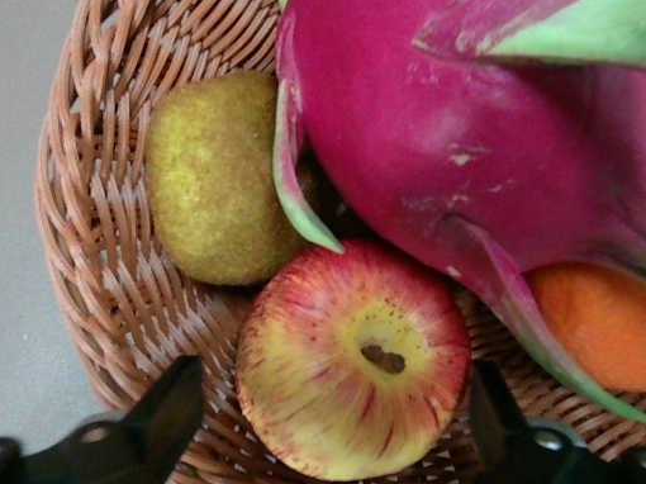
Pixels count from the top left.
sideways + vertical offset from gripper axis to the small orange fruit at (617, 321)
0.083m right, 0.030m up.
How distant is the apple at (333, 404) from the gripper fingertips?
About 0.039m.
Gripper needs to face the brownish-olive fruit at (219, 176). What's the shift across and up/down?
0.032m left, 0.072m up.
